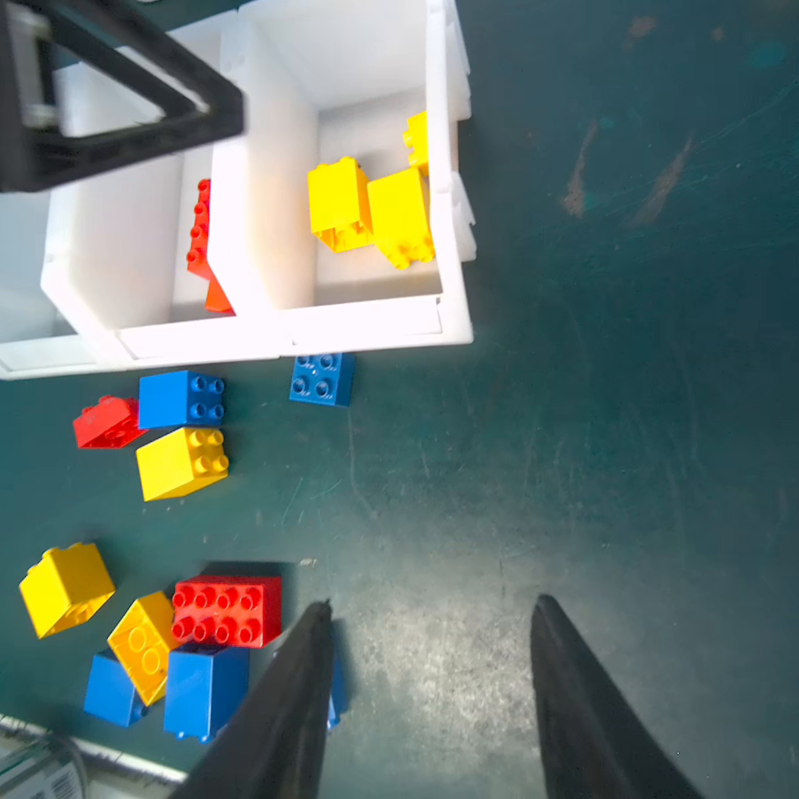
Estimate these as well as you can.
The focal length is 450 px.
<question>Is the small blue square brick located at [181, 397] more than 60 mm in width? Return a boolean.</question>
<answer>False</answer>
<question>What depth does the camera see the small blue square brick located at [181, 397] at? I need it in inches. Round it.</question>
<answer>Maybe 11 in.</answer>
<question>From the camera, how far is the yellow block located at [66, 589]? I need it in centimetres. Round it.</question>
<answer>29 cm.</answer>
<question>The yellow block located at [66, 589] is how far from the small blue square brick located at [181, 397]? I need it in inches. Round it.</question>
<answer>About 5 in, straight-line.</answer>
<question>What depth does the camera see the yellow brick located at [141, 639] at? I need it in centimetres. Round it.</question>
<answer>Somewhere near 28 cm.</answer>
